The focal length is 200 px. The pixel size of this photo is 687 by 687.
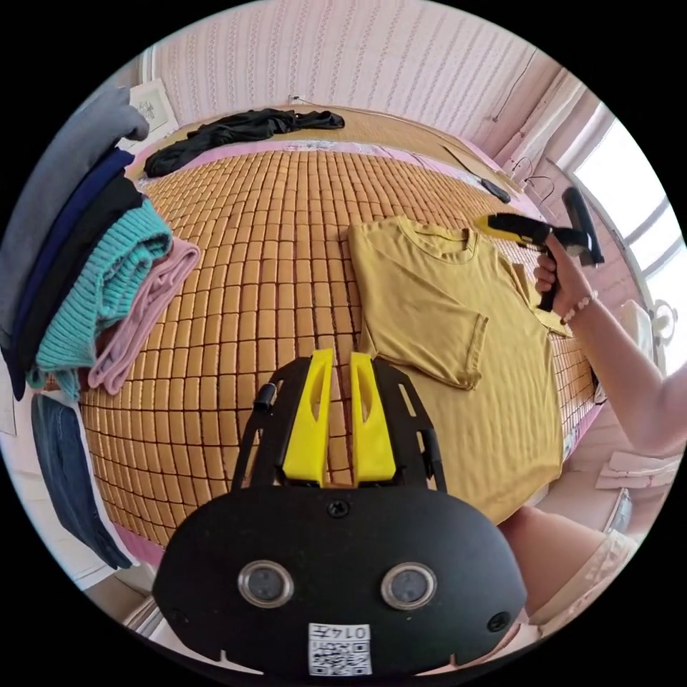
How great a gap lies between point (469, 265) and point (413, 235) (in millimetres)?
130

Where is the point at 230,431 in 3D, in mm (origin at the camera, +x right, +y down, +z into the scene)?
(-133, 92, 198)

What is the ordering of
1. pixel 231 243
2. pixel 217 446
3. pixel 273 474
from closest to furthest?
pixel 273 474
pixel 217 446
pixel 231 243

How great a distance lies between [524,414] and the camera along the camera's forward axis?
0.27m

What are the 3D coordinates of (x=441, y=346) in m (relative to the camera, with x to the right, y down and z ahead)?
(0.139, -0.007, 0.278)

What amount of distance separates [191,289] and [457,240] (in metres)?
0.51

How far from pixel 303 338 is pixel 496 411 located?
1.031 ft

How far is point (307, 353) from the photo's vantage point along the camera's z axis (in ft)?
0.80

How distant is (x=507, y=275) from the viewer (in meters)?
0.37

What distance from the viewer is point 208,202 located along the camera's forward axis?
290 millimetres

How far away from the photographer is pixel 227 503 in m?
0.04

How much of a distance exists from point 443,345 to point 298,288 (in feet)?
0.74

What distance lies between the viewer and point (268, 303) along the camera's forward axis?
0.25 metres

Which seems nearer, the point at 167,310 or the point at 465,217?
the point at 167,310

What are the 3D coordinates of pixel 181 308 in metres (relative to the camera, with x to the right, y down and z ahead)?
(-0.239, -0.060, 0.229)

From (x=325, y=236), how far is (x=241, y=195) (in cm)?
21.6

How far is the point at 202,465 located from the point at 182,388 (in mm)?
97

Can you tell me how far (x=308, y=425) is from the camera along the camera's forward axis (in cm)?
7.6

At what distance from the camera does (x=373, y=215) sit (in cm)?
34.6

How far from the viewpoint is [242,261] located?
10.26 inches

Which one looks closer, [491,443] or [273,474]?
[273,474]

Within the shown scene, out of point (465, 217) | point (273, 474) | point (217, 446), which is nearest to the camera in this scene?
point (273, 474)

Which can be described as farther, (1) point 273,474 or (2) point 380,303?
(2) point 380,303
